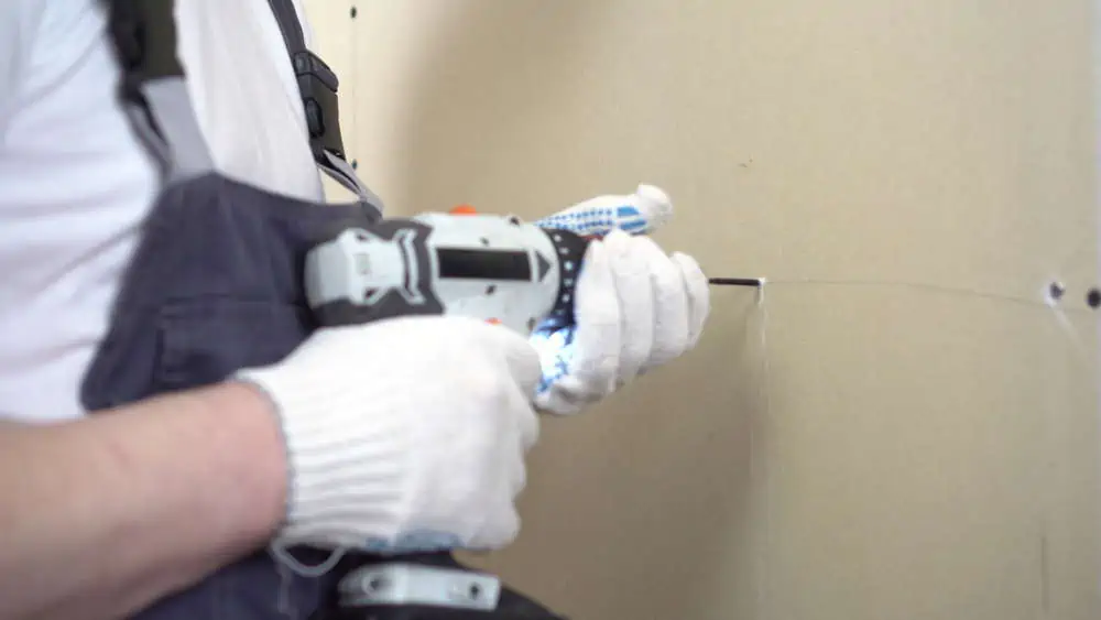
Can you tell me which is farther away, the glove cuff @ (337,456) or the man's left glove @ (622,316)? The man's left glove.
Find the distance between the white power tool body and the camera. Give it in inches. 20.6 inches.
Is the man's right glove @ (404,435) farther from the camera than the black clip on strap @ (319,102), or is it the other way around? The black clip on strap.
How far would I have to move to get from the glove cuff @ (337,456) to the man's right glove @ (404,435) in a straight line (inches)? 1.3 inches.
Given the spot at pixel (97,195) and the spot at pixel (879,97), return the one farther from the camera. The spot at pixel (879,97).
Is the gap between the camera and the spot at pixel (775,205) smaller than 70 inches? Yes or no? Yes.
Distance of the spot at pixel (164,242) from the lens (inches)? 17.6 inches.
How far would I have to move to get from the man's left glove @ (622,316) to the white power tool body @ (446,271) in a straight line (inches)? 4.5 inches.
